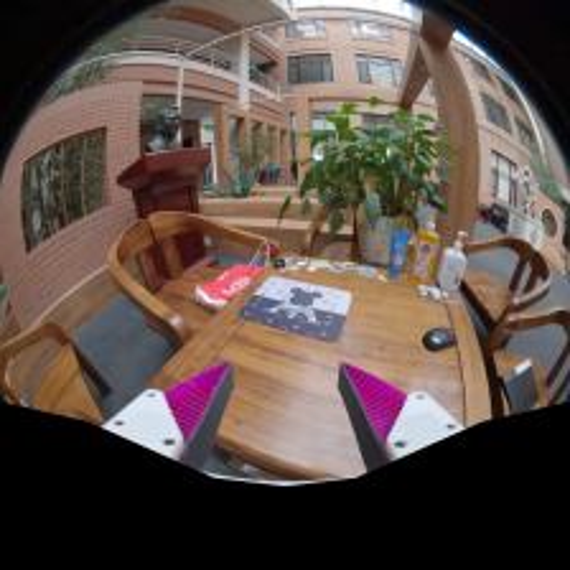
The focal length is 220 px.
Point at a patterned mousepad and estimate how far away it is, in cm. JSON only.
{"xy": [298, 309], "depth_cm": 55.2}
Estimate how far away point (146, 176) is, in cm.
108.1
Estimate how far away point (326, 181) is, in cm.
117.2
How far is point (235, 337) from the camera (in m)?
0.474
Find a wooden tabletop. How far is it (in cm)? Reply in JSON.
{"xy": [306, 382], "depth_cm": 36.9}
